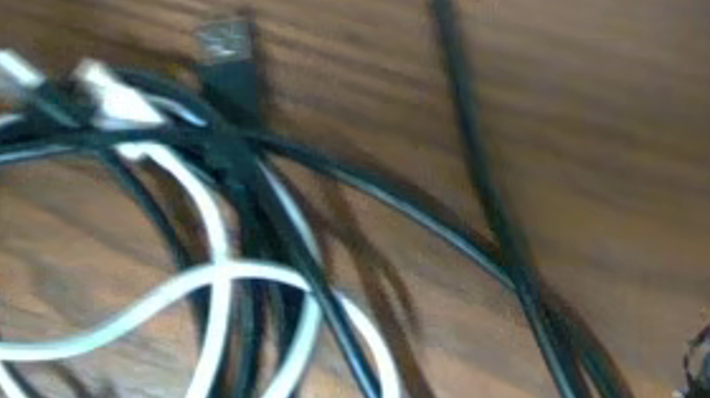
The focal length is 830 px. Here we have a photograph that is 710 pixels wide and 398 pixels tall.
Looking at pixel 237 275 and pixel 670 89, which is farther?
pixel 670 89

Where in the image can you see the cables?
(107, 361)

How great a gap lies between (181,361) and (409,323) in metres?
0.06

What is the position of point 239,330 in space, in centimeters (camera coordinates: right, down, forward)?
(-2.9, 3.2, 20.4)

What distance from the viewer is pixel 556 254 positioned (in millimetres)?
207

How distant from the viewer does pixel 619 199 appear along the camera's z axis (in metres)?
0.21

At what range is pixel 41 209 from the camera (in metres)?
0.21

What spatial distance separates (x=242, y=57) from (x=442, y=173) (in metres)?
0.06

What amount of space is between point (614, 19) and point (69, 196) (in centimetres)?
14.9

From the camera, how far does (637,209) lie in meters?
0.21

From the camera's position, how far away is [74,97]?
209 millimetres

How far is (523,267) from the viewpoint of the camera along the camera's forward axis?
206mm

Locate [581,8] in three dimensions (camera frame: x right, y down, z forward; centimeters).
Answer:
(5.7, -4.9, 21.8)

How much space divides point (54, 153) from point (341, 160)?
7.4cm

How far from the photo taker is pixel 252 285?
0.659 feet

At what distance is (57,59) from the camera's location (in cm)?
22.0
